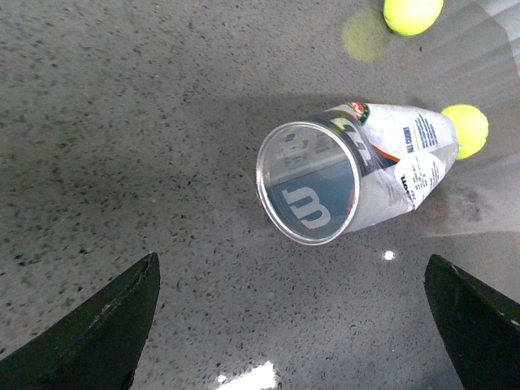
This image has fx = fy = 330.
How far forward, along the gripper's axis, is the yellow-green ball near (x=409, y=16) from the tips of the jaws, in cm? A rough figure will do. 36
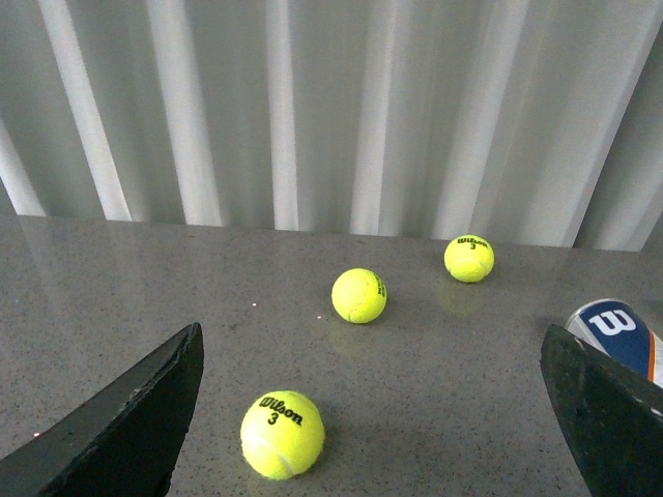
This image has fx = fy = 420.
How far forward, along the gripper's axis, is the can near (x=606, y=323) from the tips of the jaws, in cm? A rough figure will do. 21
